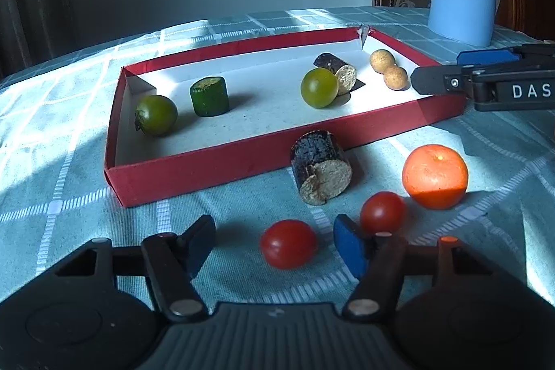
**Question:** Scanning the image like a line of Arabic text, which would you come to first, the red cherry tomato at pixel x=288, y=243 or the mandarin at pixel x=434, y=176?
A: the mandarin
B: the red cherry tomato
**Answer:** A

**Question:** If you number the objects in this photo along a horizontal line so that the green cylinder at pixel x=209, y=96 gets a larger number than the mandarin at pixel x=434, y=176, do you start counting from the right or left?
A: left
B: right
**Answer:** B

**Question:** Using only one horizontal arrow key, which one, right or left, walks a crosshair from the dark cut cylinder at pixel x=320, y=170 onto the green cylinder at pixel x=209, y=96?
A: left
B: right
**Answer:** A

